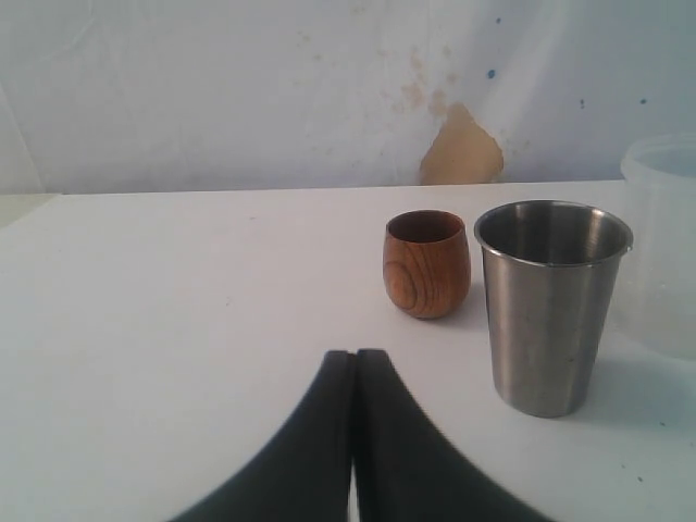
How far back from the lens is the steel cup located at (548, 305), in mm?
304 millimeters, roughly.
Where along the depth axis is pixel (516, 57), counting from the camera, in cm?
The camera is 65.8 centimeters from pixel (516, 57).
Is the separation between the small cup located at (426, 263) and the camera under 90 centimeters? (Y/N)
Y.
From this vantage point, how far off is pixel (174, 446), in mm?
It's about 354 millimeters away.
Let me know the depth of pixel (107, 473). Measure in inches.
13.3 inches.
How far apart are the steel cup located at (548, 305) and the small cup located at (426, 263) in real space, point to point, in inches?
Roughly 5.1 inches.
